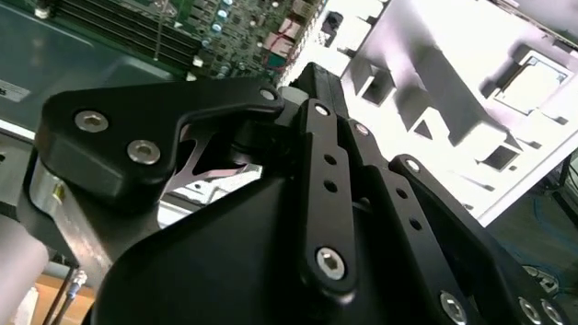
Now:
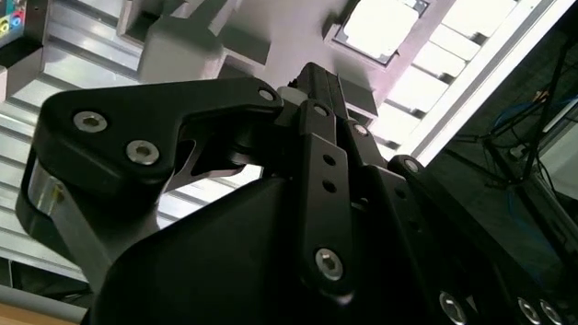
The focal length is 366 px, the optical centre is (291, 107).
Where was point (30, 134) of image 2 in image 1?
hidden
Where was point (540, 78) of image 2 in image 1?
hidden
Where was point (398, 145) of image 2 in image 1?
[516, 168]
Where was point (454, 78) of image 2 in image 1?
[567, 121]
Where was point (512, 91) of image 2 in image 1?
hidden
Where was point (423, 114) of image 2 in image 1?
[540, 146]
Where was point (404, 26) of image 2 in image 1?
[547, 90]
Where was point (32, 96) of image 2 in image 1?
hidden
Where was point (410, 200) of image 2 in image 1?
on the gripper
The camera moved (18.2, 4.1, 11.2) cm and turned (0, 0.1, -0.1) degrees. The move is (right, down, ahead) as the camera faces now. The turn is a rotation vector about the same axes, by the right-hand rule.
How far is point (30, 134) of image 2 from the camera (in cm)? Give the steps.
In image 1: hidden, so can't triangulate
Depth ≈ 35.1 cm
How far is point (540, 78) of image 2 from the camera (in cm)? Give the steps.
In image 1: hidden, so can't triangulate
Depth ≈ 117.1 cm
